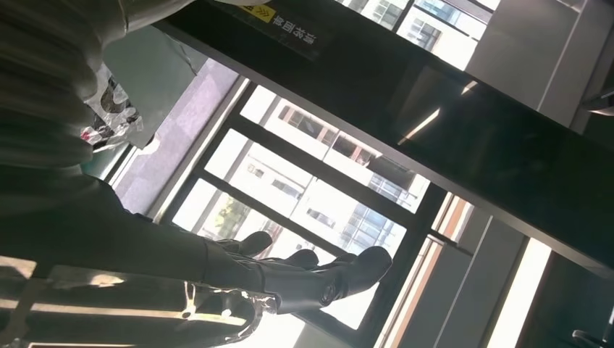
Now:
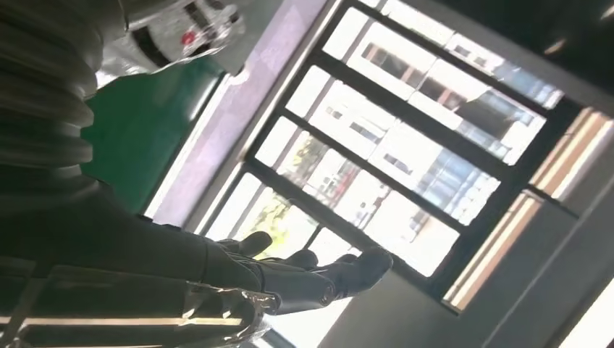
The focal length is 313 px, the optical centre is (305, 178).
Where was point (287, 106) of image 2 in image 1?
[205, 168]
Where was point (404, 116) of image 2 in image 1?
[320, 174]
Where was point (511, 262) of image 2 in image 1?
[427, 303]
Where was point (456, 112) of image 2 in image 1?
[367, 166]
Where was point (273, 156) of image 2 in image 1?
[192, 218]
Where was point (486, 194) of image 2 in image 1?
[399, 240]
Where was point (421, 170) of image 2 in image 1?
[342, 222]
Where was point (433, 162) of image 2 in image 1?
[352, 213]
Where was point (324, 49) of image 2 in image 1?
[242, 113]
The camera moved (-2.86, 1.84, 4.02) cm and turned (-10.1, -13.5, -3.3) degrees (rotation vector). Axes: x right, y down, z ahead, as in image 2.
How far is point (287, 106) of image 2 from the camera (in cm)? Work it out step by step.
In image 1: (205, 168)
Lens distortion: small
With the camera's turn undone = (205, 168) rotated by (10.1, 13.5, 3.3) degrees = (283, 110)
Disparity in x = 283 - 287 = -4 px, too small to triangulate
Depth by eye ≈ 265.3 cm
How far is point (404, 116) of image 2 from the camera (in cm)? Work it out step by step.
In image 1: (320, 174)
Lens distortion: small
With the camera's turn undone = (320, 174) rotated by (10.1, 13.5, 3.3) degrees = (399, 120)
Disparity in x = 399 - 404 = -5 px, too small to triangulate
Depth by eye ≈ 252.6 cm
